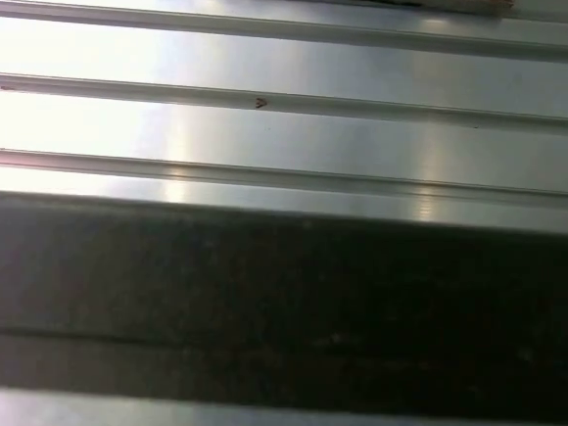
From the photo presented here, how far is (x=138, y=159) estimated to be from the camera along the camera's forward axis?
197mm

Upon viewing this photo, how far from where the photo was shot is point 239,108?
0.687ft

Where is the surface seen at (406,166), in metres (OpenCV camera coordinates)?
(0.063, -0.024, 0.201)

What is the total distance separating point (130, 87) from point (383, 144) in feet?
0.443

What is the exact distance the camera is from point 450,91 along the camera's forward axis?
20.5cm

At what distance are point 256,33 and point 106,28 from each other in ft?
0.258

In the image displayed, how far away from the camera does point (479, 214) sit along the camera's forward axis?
0.199 metres

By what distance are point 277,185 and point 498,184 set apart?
11.4 centimetres

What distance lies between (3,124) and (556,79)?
290 millimetres

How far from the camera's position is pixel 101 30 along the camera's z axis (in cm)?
20.5

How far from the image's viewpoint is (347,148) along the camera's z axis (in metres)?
0.202

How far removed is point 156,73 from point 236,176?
69 mm

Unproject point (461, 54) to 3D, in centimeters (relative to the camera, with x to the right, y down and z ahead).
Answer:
(9.5, -8.5, 20.8)

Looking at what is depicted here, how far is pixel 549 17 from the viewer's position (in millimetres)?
210

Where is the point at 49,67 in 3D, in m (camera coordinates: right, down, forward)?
(-0.122, -0.076, 0.202)

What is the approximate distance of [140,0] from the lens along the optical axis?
207mm

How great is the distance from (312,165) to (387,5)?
9.6 cm

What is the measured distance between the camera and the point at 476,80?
0.206 meters
